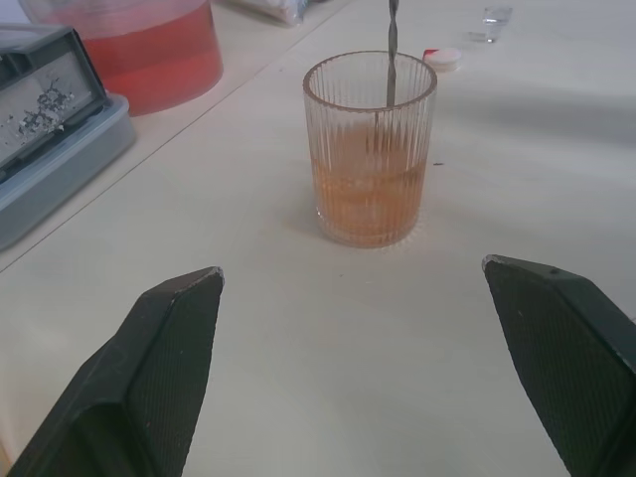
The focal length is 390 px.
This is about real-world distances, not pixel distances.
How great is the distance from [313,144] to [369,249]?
0.231 feet

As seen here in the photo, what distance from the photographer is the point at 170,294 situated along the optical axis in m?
0.074

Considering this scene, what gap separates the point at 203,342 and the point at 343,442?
0.342 feet

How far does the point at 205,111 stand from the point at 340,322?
0.274 m

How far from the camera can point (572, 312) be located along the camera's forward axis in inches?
2.67

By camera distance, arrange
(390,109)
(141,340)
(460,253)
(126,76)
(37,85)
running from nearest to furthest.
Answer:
(141,340), (390,109), (460,253), (37,85), (126,76)

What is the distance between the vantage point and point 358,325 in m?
0.201

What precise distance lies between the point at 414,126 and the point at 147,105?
0.292 m

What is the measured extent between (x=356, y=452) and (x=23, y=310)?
0.695ft

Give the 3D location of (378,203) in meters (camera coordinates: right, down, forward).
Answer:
(0.033, -0.020, 0.222)

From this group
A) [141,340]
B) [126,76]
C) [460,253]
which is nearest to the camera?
[141,340]

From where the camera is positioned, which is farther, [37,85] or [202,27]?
[202,27]

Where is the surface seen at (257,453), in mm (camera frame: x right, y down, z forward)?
(-26, 89, 161)

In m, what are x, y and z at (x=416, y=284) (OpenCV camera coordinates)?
(0.053, 0.025, 0.214)

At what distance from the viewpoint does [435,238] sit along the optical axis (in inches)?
9.31

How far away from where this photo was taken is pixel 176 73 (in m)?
0.373

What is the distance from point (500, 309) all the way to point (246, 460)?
12.3 cm

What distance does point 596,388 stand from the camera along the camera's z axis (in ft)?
0.205

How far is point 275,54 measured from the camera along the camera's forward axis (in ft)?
1.503

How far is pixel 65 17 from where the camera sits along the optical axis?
319 millimetres

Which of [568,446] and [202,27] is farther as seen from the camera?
[202,27]

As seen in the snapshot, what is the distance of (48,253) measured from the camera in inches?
10.43

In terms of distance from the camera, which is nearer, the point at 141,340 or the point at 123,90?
the point at 141,340
